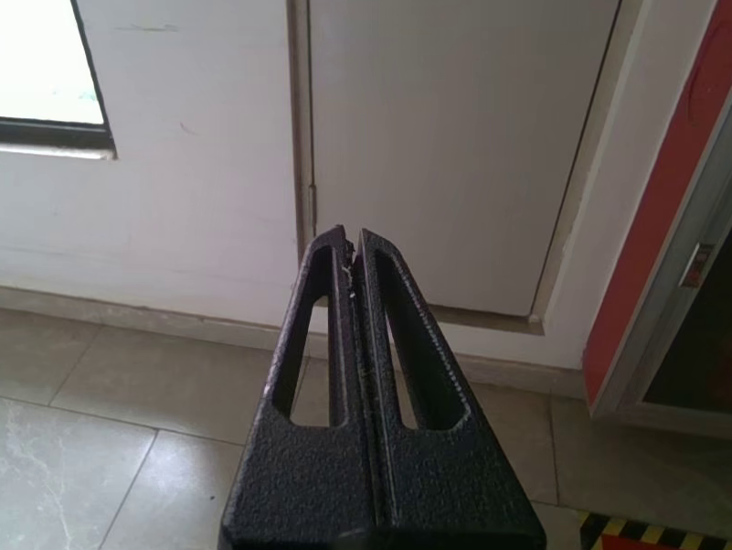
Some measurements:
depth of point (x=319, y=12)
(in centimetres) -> About 102.5cm
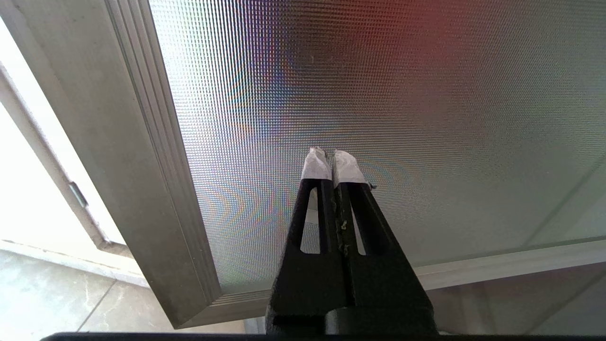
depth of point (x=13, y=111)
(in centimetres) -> About 73.5cm
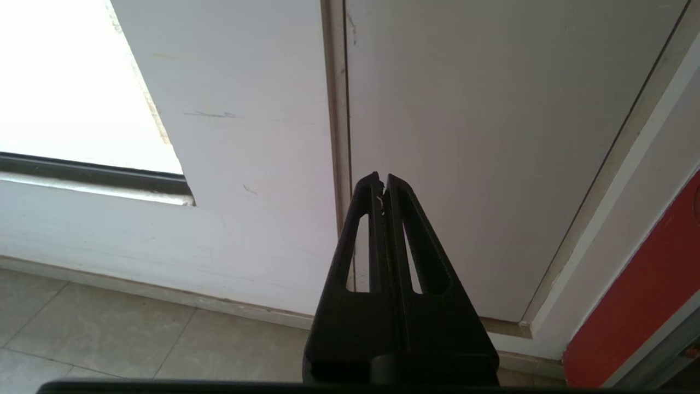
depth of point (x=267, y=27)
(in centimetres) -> About 61.9cm
